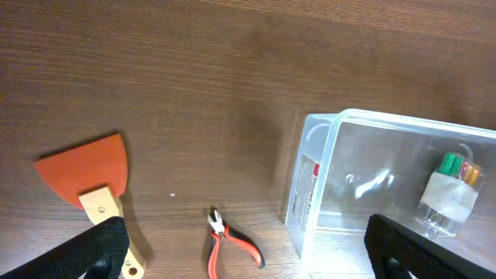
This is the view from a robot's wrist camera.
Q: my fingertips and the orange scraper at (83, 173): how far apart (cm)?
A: Close to 27.3 cm.
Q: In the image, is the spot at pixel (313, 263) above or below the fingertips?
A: The spot at pixel (313, 263) appears below the fingertips in the image.
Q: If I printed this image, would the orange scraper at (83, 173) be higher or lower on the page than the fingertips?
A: The orange scraper at (83, 173) is higher in the image.
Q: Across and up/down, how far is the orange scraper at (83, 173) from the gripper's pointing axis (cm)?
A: Move 19.1 cm left and 9.0 cm down.
